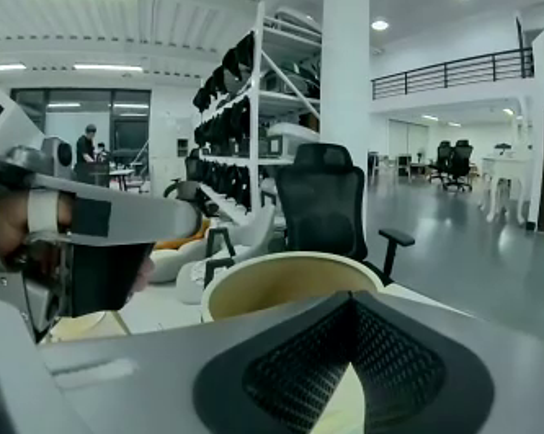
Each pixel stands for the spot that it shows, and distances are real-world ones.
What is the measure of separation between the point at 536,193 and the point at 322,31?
2457 mm

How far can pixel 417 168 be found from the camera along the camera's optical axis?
5037mm

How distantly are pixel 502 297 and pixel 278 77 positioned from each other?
195.9cm

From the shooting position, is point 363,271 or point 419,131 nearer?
point 363,271

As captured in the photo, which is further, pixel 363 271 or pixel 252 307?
pixel 252 307

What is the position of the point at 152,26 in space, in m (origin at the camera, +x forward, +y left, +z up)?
(3.115, 2.005, 2.671)

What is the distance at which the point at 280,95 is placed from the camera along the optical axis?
1415 mm

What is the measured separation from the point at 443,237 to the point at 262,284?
2.325 metres

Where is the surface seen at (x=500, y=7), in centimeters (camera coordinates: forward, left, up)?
(249.2, -451.3, 442.8)

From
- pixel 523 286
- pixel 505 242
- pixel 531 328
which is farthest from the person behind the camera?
pixel 505 242

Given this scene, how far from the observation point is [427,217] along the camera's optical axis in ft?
8.394

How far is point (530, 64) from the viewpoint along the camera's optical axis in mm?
2607

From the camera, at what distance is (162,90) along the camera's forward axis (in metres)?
4.806

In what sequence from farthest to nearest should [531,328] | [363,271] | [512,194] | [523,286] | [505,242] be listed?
[512,194]
[505,242]
[523,286]
[531,328]
[363,271]

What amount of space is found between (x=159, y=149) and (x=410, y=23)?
6.617 m

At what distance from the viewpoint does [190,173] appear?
12.761 feet

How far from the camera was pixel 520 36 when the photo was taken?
2.524 metres

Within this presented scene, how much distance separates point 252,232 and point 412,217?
2194mm

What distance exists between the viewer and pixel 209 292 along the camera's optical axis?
0.253 m

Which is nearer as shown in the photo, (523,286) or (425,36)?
(523,286)

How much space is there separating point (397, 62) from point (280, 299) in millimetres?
7415

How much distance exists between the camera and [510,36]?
9.062 feet

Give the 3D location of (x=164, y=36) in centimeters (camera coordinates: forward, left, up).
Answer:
(342.0, 193.1, 272.4)
